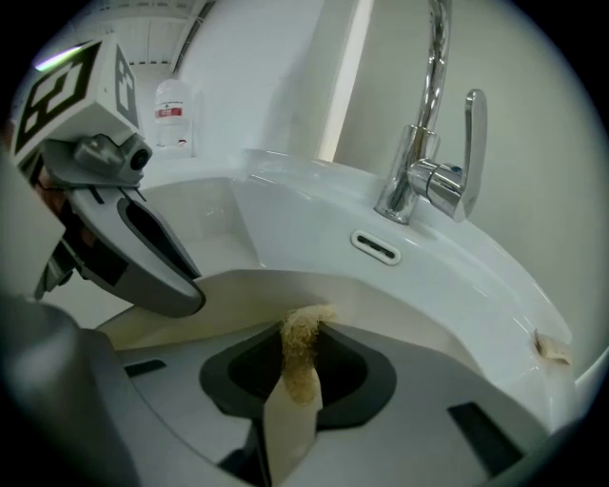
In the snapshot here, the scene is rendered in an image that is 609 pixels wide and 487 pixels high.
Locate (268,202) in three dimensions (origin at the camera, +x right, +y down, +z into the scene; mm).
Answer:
(-52, -70, 209)

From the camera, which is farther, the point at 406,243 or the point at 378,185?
the point at 378,185

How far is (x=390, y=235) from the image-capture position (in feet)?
0.414

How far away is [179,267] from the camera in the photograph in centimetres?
9.7

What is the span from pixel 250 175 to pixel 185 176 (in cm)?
14.2

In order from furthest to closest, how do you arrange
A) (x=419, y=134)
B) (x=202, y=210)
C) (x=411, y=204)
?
1. (x=202, y=210)
2. (x=411, y=204)
3. (x=419, y=134)

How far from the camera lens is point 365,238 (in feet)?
0.459

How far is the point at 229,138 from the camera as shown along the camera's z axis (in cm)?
40.5

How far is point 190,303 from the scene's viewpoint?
75mm

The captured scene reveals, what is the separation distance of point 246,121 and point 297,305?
50.4 cm

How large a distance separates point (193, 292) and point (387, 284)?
0.544ft

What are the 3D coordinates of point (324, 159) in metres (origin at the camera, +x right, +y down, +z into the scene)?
(0.064, -0.259, 0.379)

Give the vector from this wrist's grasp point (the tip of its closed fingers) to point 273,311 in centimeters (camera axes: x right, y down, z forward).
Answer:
(-2.3, 1.1, 3.1)

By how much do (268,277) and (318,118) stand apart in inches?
15.65

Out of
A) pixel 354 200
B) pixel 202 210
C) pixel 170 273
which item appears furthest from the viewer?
pixel 202 210

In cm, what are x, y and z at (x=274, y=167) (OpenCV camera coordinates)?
(-6.2, -17.5, 28.7)

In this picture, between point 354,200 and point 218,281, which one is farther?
point 354,200

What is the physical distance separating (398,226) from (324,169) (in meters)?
0.167

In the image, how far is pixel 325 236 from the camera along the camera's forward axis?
166mm

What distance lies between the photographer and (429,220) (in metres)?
0.157

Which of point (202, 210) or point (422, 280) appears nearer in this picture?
point (422, 280)

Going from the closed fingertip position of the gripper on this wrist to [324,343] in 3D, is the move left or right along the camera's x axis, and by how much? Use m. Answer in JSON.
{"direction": "right", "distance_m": 0.021}

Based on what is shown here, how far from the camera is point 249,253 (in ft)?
0.795

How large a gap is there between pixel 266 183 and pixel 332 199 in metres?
0.107

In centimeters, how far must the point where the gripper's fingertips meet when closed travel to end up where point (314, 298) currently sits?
3.7

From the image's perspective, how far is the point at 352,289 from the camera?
0.461 ft

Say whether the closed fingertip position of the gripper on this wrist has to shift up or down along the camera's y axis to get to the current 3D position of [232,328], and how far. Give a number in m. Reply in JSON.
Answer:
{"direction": "down", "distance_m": 0.023}
